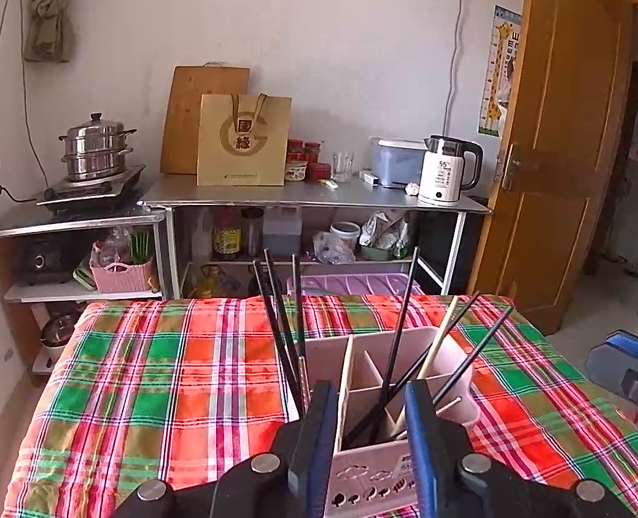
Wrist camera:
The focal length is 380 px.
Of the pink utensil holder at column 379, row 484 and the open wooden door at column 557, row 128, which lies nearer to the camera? The pink utensil holder is the nearer one.
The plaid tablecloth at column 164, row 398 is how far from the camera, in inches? It's 15.7 inches away.
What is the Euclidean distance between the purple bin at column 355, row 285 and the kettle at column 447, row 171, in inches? About 22.9 inches.
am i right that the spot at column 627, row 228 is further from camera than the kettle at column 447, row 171 yes
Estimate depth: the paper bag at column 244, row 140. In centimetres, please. Its depth is about 122.8 centimetres.
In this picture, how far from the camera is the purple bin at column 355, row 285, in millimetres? The purple bin at column 355, row 285 sits about 1509 millimetres away.
